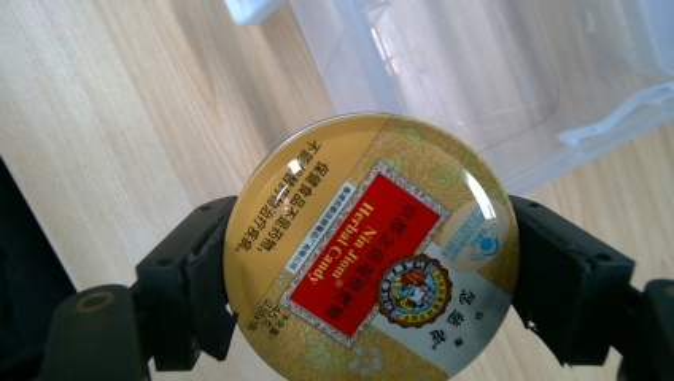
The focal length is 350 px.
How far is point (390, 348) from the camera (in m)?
0.079
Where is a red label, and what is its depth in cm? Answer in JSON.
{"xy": [390, 223], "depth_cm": 7.7}
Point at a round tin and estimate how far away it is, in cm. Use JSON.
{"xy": [372, 250], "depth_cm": 7.7}
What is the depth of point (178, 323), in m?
0.065
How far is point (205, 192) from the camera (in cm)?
22.2
